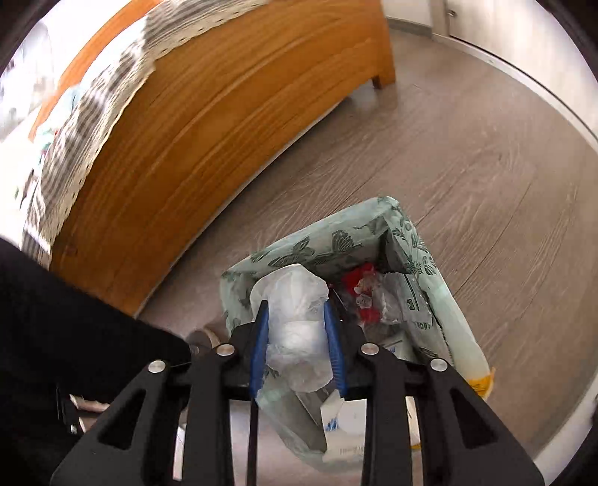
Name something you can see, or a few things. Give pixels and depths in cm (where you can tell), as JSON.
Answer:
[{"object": "red wrapper", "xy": [364, 295]}, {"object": "pale green butterfly-print trash bag", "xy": [429, 299], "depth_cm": 17.1}]

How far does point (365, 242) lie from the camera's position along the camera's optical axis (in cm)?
23.1

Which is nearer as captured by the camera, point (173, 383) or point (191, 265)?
point (173, 383)

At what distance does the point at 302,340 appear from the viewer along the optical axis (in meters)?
0.109

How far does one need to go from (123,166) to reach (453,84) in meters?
0.846

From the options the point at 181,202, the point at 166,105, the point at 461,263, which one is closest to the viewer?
the point at 166,105

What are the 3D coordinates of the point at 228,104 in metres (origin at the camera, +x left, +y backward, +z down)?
(0.122, -0.339, -0.255)

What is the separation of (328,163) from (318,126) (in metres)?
0.136

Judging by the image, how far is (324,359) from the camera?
0.116 metres

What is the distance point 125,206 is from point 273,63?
14.99 inches

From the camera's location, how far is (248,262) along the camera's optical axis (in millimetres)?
232

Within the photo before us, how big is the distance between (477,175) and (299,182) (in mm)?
409

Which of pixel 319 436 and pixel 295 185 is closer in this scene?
pixel 319 436

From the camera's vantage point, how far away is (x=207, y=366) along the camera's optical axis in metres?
0.068

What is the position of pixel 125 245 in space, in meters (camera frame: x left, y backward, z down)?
(0.369, -0.393, -0.007)

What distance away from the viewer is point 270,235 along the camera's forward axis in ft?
1.659

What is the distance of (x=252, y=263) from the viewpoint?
23.5cm

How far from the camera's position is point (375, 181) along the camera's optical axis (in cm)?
44.6
